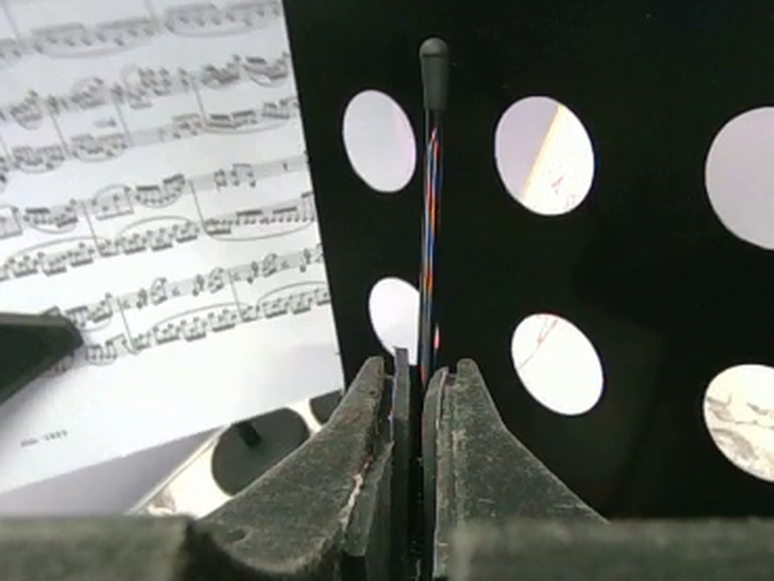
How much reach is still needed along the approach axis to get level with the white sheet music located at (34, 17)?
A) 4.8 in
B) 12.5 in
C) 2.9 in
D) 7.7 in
D) 7.7 in
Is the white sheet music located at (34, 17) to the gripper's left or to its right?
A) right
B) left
B) left
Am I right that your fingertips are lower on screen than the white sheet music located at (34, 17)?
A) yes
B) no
A) yes
